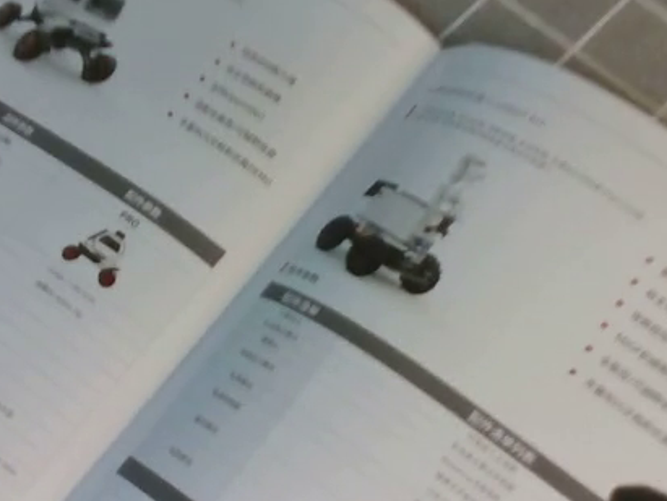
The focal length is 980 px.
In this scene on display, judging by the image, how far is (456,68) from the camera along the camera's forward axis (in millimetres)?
440

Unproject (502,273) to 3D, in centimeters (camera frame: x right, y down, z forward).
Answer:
(6.4, 0.9, 37.7)

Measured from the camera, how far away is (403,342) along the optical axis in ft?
1.203

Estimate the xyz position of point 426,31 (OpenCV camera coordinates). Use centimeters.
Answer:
(4.2, -9.9, 45.4)

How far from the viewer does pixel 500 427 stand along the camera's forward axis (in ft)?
1.157

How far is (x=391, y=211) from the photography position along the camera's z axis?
39.7cm

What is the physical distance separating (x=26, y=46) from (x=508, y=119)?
0.223 metres

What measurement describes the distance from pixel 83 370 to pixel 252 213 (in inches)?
3.71

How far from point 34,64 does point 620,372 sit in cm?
29.1

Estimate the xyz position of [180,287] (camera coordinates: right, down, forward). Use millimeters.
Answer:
(-62, 15, 399)

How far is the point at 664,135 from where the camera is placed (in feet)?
1.339

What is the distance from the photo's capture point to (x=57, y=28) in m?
0.465

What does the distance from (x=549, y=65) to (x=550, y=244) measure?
0.293ft

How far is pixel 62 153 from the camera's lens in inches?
16.96

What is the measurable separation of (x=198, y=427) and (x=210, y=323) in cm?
4.9

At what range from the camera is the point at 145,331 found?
0.392m

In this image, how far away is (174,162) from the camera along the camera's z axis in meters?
0.423

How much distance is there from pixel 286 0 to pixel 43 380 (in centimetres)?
20.3
